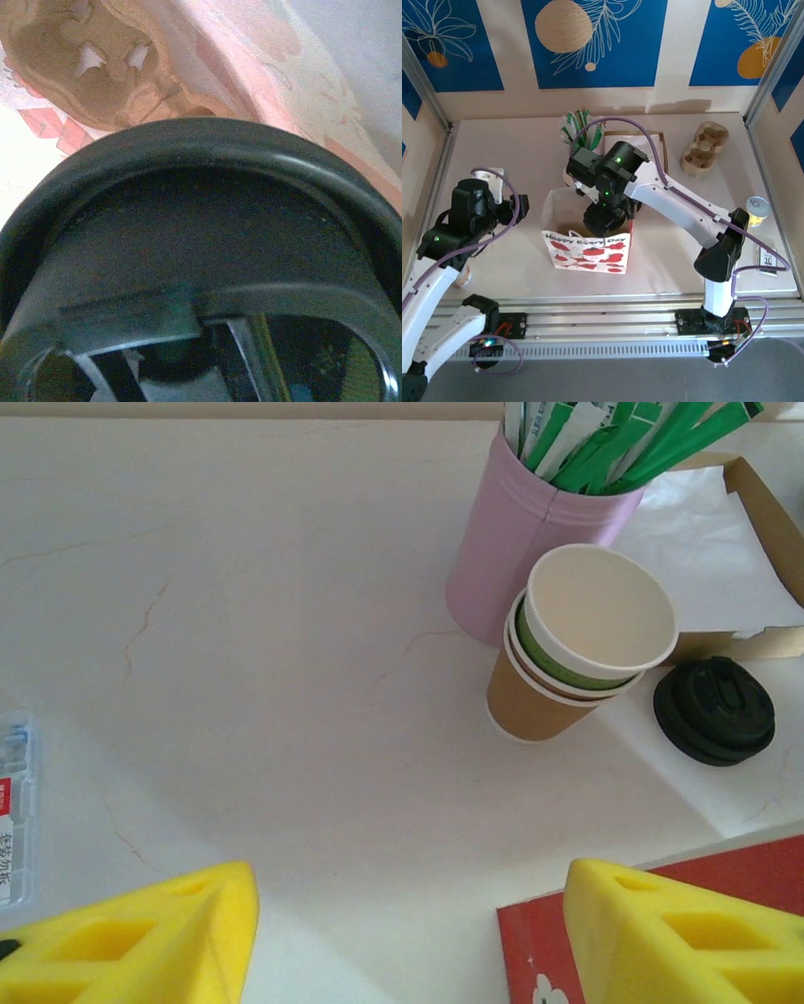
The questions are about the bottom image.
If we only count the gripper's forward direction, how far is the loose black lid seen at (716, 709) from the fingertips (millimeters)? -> approximately 268 millimeters
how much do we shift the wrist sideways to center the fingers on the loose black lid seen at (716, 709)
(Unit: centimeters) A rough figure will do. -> 24 centimeters to the right
